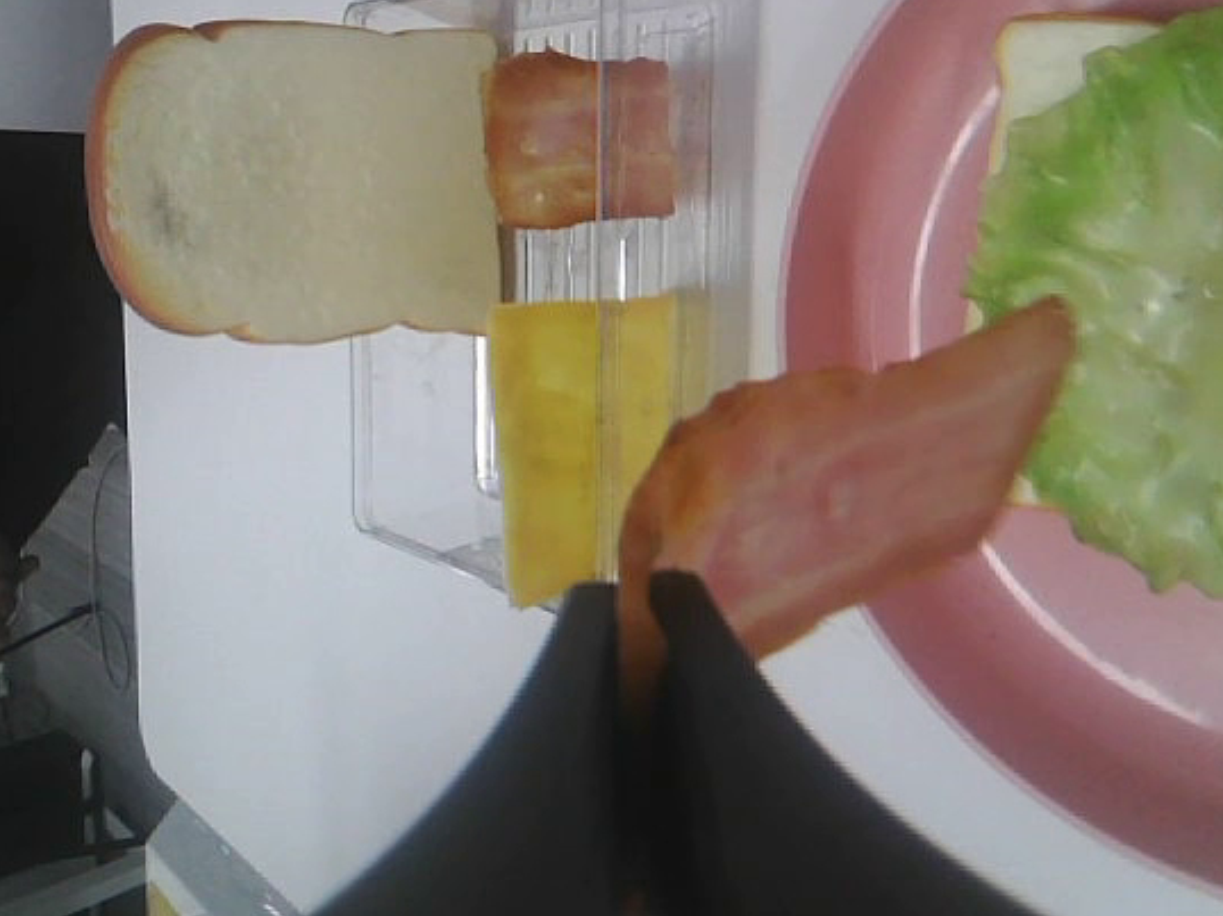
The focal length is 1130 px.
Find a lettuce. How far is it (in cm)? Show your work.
Pixel: (1180, 337)
Edge pixels: (1153, 26), (1153, 589)
Size in the image = 589 - 26 = 563 px
Physical size: about 10.8 cm
Depth = focal length * physical size / size in the image = 1130 * 10.8 / 563 = 21.7 cm
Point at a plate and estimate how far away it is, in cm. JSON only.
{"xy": [889, 203], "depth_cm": 28.1}
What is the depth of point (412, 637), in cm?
47.5
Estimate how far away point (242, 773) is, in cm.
60.7
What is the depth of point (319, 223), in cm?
35.8
